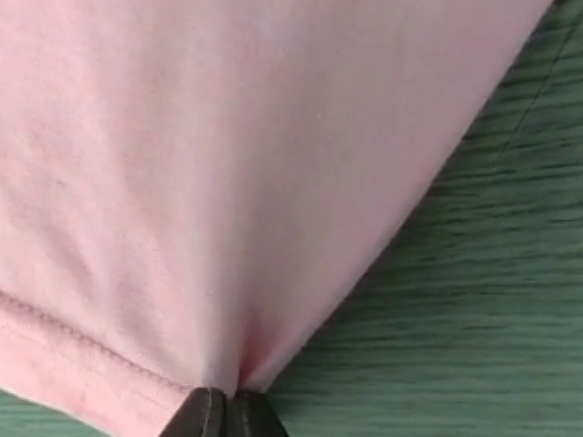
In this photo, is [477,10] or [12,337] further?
[12,337]

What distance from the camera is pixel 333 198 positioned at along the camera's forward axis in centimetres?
11.8

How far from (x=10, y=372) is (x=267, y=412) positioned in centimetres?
6.4

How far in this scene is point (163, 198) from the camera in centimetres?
12.7

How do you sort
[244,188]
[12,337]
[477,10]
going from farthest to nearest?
[12,337] > [244,188] > [477,10]

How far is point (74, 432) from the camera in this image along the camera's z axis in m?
0.171

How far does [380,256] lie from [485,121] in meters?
0.027

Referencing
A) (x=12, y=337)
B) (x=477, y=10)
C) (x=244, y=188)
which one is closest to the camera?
(x=477, y=10)

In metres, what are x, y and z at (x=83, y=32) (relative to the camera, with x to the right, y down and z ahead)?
(-0.031, -0.028, 0.119)

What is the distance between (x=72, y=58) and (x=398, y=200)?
2.15 inches

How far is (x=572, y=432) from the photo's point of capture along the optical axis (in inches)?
4.87

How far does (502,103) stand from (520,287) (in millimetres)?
28

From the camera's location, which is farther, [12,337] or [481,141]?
[12,337]

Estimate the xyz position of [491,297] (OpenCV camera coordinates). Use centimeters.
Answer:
(3.0, 1.2, 11.8)

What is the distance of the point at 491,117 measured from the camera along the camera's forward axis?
107 mm

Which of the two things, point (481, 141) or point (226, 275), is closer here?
point (481, 141)

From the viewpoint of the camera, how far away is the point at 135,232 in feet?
0.434

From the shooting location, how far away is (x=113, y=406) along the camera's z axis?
153 millimetres

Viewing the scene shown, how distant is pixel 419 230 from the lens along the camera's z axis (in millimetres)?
118

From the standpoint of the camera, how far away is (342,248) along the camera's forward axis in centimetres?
12.1

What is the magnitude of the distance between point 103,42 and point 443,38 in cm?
5.0

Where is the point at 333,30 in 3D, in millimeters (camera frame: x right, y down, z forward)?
(5, -24, 106)

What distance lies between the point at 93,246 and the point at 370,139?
0.181 ft
